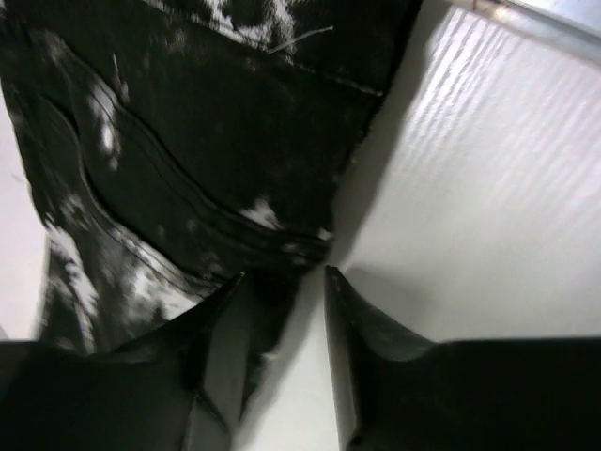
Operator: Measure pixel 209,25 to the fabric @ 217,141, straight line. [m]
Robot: 0.034
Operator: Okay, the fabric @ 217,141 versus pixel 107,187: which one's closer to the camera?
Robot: fabric @ 217,141
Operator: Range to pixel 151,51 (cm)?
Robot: 12.3
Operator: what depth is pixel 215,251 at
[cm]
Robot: 13.7
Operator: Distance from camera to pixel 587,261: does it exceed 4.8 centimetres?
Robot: Yes.
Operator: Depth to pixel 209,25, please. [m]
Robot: 0.109
